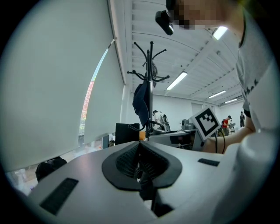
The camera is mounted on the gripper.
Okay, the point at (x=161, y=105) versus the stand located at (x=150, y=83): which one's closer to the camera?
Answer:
The stand located at (x=150, y=83).
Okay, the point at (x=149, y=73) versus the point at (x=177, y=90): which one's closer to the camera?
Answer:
The point at (x=149, y=73).
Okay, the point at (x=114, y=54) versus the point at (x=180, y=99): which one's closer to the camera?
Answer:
The point at (x=114, y=54).
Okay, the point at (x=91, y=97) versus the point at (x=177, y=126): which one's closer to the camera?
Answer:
The point at (x=91, y=97).
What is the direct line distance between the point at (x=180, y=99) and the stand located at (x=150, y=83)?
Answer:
4.26 m.
